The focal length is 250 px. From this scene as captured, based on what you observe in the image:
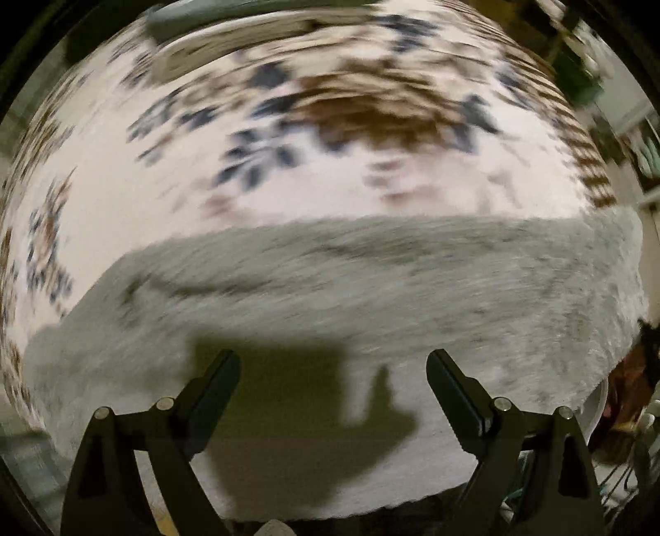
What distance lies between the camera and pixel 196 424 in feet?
0.212

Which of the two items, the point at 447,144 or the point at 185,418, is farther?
the point at 447,144

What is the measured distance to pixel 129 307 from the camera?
0.529 ft

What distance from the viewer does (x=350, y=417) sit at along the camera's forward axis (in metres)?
0.179

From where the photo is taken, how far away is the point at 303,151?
20.3 centimetres

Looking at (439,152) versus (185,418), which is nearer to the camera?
(185,418)

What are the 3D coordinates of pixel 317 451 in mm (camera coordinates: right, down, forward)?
(-15, 139, 175)

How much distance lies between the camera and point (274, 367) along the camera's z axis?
180 millimetres

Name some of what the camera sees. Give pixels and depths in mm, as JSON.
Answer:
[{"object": "shaggy grey towel", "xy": [351, 288], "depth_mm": 186}]

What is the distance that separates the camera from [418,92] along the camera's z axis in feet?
0.689

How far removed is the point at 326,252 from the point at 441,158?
0.139 meters

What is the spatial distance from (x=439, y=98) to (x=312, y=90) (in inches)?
5.41

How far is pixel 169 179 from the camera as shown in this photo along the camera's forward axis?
0.202 meters

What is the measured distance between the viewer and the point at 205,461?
17.1cm

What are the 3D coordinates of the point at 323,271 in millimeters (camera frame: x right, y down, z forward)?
(-9, -7, 184)

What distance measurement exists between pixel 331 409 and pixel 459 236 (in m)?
0.172

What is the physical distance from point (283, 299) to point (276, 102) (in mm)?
196
